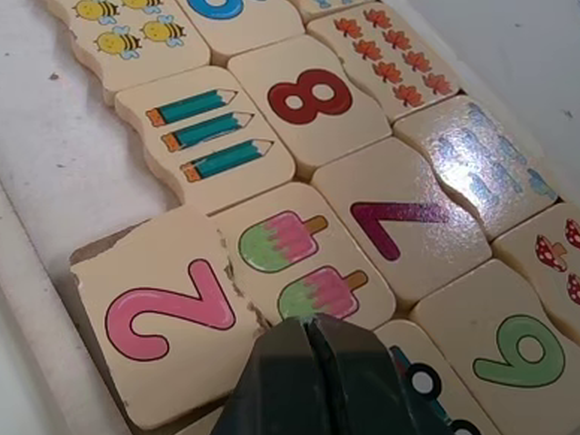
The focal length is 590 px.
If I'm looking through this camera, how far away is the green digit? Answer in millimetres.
114 mm
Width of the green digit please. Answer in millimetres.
13 mm
